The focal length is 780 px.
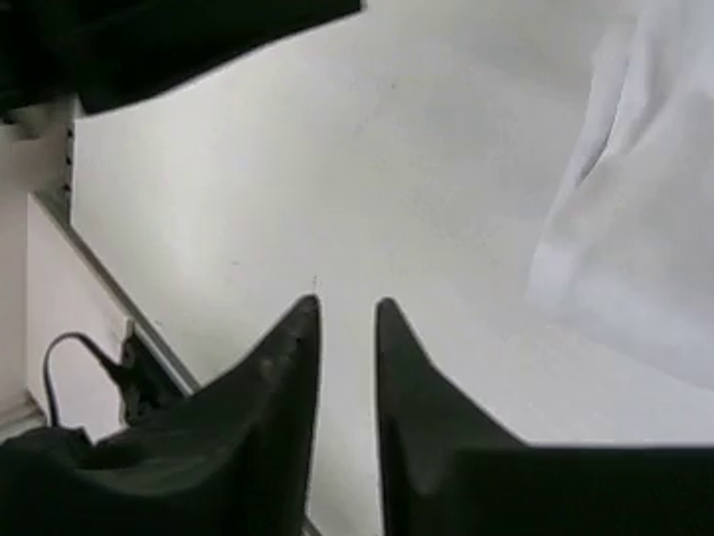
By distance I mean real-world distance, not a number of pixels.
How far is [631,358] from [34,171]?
23.63 inches

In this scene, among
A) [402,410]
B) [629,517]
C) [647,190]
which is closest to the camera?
[629,517]

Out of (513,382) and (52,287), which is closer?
(513,382)

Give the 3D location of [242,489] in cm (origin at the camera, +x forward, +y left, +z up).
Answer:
(6.2, 0.9, -1.7)

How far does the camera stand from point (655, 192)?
27.6 centimetres

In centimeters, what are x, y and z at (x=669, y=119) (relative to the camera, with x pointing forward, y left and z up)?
(26.5, -10.9, 5.2)

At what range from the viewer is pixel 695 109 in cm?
25.7

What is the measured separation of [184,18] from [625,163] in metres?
0.17

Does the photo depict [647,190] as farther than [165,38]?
Yes

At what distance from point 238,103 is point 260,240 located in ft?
0.28

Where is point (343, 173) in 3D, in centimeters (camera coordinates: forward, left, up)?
(40.4, 0.7, 5.0)

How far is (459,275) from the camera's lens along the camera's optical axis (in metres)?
0.36

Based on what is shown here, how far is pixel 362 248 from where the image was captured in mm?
410

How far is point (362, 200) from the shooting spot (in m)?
0.40

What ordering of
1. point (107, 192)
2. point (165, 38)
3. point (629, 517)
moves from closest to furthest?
point (629, 517) → point (165, 38) → point (107, 192)

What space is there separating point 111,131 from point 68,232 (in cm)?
14.9

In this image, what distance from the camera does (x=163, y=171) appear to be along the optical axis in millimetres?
550

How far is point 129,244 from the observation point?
621 millimetres

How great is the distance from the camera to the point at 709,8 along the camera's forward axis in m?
0.24

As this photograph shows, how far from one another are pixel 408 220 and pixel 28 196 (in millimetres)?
495

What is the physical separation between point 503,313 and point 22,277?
604 mm

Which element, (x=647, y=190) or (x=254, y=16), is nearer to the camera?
(x=254, y=16)

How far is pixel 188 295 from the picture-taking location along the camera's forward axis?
57.0 cm
